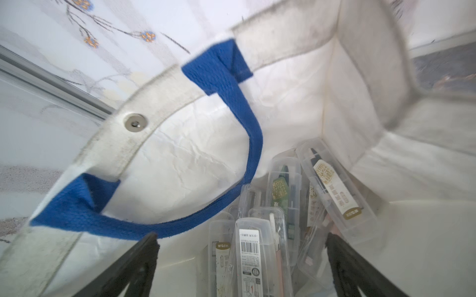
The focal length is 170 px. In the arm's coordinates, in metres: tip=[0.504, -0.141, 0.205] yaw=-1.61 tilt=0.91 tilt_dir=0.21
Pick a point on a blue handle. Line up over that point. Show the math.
Blue handle: pixel (253, 144)
Spot straight below the gripper: (270, 232)
Offset right in the picture ≈ -0.007 m
Offset up in the picture ≈ 0.088 m
Picture right, in the arm's axes = (cos(yaw), sin(yaw)) = (cos(-1.61), sin(-1.61)) = (-0.039, -0.999)
Picture up, in the arm's axes = (-sin(yaw), cos(yaw)) = (0.999, -0.039)
Move = offset right · picture right + offset up · picture up = -0.007 · (-0.039, -0.999) + 0.088 · (0.999, -0.039) = (0.088, 0.004) m
Target = tip + move = (0.504, -0.141) + (0.088, 0.004) = (0.592, -0.137) m
Distance to move = √(0.088² + 0.004²) = 0.088 m
Lined up to begin with (within 0.02 m)? 0.088 ≥ 0.02, so no
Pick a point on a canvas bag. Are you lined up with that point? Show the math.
Canvas bag: pixel (123, 144)
Spot straight below the gripper: (270, 232)
Offset right in the picture ≈ -0.094 m
Offset up in the picture ≈ 0.063 m
Picture right, in the arm's axes = (cos(yaw), sin(yaw)) = (cos(-1.61), sin(-1.61)) = (-0.039, -0.999)
Picture up, in the arm's axes = (-sin(yaw), cos(yaw)) = (0.999, -0.039)
Move = offset right · picture right + offset up · picture up = -0.094 · (-0.039, -0.999) + 0.063 · (0.999, -0.039) = (0.067, 0.091) m
Target = tip + move = (0.504, -0.141) + (0.067, 0.091) = (0.571, -0.050) m
Distance to move = √(0.067² + 0.091²) = 0.113 m
Lined up (within 0.02 m)? 0.113 ≥ 0.02, so no
